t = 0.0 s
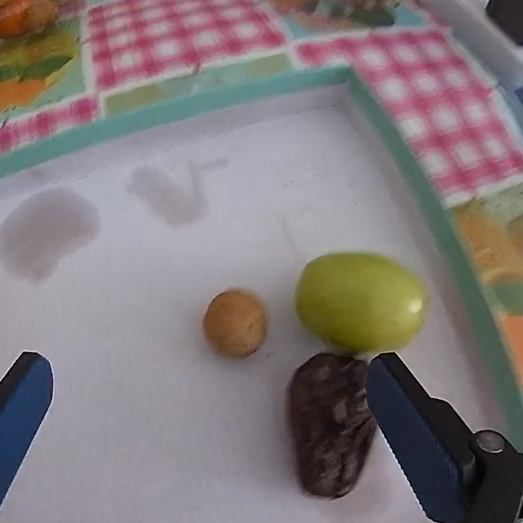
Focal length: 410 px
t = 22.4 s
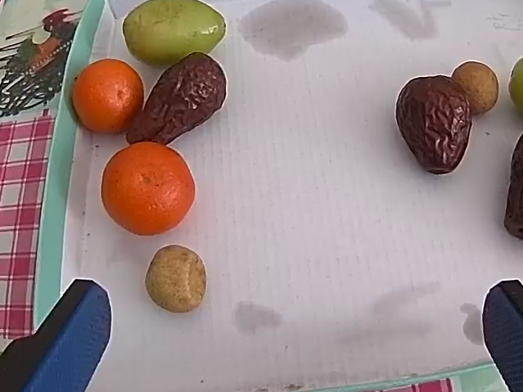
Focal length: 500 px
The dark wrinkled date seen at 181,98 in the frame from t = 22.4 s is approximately 0.029 m in width.
